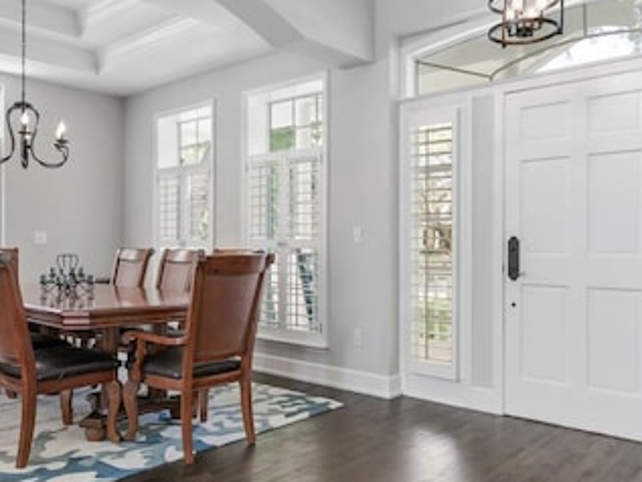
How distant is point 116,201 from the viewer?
7.13m

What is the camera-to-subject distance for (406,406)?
4.32 metres

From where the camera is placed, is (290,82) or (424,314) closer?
(424,314)

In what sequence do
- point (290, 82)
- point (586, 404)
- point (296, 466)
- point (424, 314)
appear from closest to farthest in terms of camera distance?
point (296, 466) < point (586, 404) < point (424, 314) < point (290, 82)

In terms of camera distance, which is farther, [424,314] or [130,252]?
[130,252]

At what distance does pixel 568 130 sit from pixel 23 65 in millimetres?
4735

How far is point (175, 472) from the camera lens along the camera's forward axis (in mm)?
3023

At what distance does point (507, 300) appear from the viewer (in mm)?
4095

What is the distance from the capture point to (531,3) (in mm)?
3098

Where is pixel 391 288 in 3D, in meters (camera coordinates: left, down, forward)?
(-0.53, 0.35, 4.62)

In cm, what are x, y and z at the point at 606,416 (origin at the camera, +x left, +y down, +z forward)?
(-167, 103, 364)

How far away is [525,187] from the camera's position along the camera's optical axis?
3989 mm

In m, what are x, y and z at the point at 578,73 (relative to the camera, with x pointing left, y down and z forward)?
(-1.55, -1.00, 3.75)

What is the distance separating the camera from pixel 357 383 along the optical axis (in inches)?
187

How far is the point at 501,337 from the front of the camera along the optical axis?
4120 millimetres

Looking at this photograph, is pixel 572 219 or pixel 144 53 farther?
pixel 144 53

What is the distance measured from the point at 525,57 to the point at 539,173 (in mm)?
765

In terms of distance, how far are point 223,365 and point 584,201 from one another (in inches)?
91.5

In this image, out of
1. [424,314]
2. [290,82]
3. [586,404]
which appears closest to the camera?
[586,404]

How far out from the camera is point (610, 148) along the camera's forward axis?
3631 millimetres

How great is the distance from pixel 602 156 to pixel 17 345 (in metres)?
3.38

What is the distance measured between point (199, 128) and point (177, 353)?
348 centimetres

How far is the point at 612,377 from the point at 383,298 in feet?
5.39
